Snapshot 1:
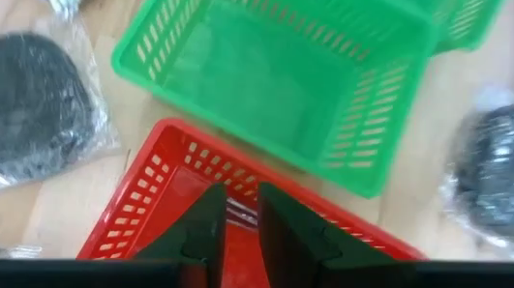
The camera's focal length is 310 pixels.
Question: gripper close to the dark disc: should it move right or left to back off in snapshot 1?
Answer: Right.

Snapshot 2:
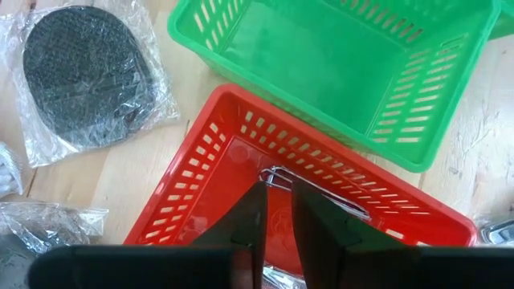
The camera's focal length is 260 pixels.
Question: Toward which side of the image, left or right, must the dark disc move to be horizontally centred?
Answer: Right.

